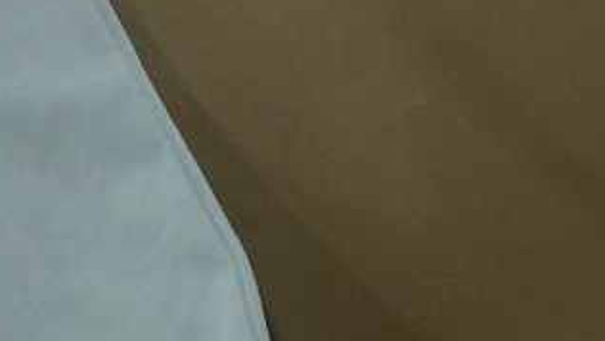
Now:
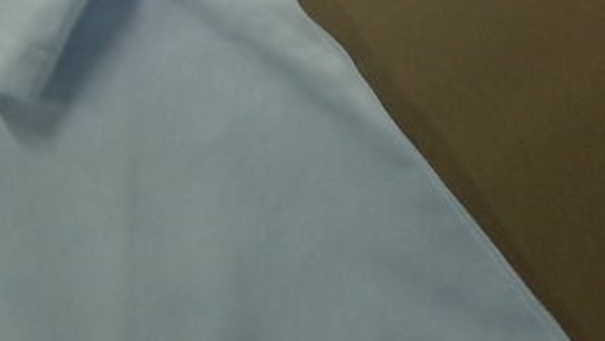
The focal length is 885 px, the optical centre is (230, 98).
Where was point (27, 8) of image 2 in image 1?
out of view
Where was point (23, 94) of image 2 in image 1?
out of view
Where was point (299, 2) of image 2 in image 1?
out of view
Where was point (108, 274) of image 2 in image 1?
out of view
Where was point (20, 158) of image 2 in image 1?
out of view
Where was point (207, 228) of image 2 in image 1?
out of view
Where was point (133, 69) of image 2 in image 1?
out of view
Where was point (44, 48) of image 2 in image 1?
out of view
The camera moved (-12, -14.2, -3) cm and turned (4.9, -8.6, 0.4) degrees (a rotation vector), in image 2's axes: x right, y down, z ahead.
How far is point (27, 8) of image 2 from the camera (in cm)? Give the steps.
Match in image 1: out of view, so can't triangulate
Estimated depth ≈ 32.0 cm
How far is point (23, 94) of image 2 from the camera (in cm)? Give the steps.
Match in image 1: out of view, so can't triangulate
Estimated depth ≈ 31.9 cm
